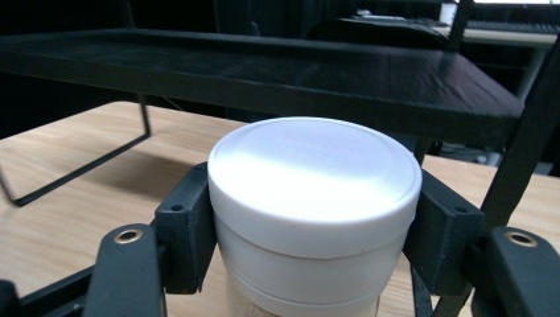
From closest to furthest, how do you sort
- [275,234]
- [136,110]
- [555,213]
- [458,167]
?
[275,234], [555,213], [458,167], [136,110]

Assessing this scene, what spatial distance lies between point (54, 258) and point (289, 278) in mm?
300

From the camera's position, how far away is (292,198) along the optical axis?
6.5 cm

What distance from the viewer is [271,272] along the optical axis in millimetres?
69

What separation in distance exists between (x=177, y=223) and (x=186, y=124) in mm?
514

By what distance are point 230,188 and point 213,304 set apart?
203 millimetres

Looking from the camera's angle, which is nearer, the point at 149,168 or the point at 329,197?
the point at 329,197

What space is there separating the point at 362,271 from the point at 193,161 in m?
0.391

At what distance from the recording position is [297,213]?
0.061 meters

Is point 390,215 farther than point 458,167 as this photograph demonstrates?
No

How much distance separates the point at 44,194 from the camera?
1.150 ft

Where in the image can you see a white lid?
(315, 173)

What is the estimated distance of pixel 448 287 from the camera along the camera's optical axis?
2.86 inches

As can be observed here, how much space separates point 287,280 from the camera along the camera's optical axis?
0.069m

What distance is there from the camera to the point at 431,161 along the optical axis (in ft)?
1.478

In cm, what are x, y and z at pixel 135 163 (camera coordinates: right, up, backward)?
(-21.3, -0.7, -42.3)

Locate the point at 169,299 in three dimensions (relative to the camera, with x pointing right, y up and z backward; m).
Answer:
(-0.090, -0.116, -0.235)

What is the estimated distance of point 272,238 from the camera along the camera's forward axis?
63 millimetres
